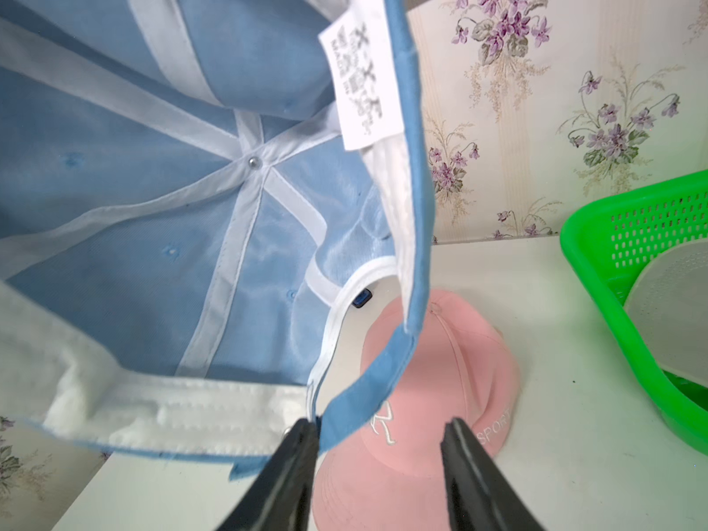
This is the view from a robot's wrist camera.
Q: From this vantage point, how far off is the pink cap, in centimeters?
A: approx. 27.7 cm
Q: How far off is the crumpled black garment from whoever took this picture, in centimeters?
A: I can't see the crumpled black garment here.
